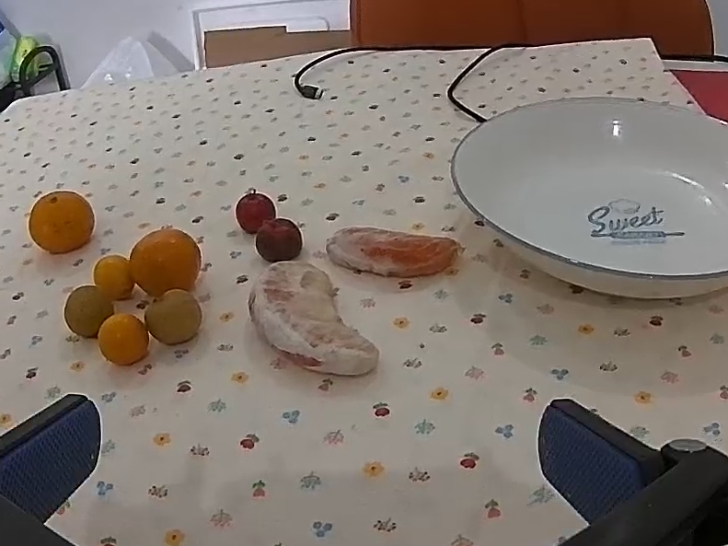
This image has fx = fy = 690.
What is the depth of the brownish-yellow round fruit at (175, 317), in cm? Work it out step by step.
Actual span ≈ 2.8 cm
Endpoints: (150, 332), (199, 304)
Span in pixels = √((199 − 150)² + (332 − 304)²) = 56 px
Distance from the camera = focal length × actual span / span in pixels = 690 × 2.8 / 56 = 34.5 cm
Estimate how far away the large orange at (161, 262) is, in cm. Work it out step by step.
Actual span ≈ 3.9 cm
Endpoints: (130, 268), (200, 255)
Span in pixels = √((200 − 130)² + (268 − 255)²) = 71 px
Distance from the camera = focal length × actual span / span in pixels = 690 × 3.9 / 71 = 37.9 cm
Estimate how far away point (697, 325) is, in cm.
29.7
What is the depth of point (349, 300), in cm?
35.1
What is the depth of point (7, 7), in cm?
195.0
